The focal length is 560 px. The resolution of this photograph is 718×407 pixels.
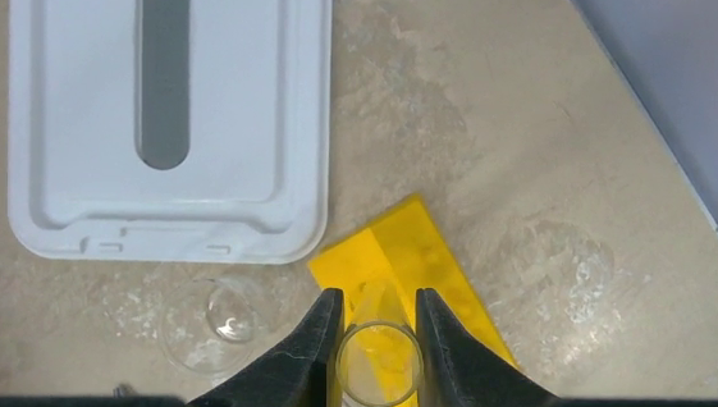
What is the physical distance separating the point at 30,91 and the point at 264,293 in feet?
0.672

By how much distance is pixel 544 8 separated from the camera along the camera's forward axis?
38.3 cm

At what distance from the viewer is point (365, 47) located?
388mm

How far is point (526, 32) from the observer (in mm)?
383

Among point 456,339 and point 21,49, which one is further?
point 21,49

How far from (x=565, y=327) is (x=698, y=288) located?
0.097 m

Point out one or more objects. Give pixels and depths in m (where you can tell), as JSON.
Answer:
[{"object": "yellow holed rack", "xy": [408, 246], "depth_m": 0.365}, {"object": "clear round tube", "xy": [380, 366]}]

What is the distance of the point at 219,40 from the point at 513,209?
0.743ft

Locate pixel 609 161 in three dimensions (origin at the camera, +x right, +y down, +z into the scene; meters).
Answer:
(0.173, -0.029, 0.376)

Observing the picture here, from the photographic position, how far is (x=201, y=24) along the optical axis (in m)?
0.379

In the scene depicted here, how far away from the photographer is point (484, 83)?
383mm

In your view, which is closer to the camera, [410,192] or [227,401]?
[227,401]

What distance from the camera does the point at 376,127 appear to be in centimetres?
38.5

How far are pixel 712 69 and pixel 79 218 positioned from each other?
409 mm

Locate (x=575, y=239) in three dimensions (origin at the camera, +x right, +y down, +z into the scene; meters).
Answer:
(0.149, 0.025, 0.374)

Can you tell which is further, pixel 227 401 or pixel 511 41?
pixel 511 41

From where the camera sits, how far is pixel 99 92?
38.1cm

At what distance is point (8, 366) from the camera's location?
391 mm
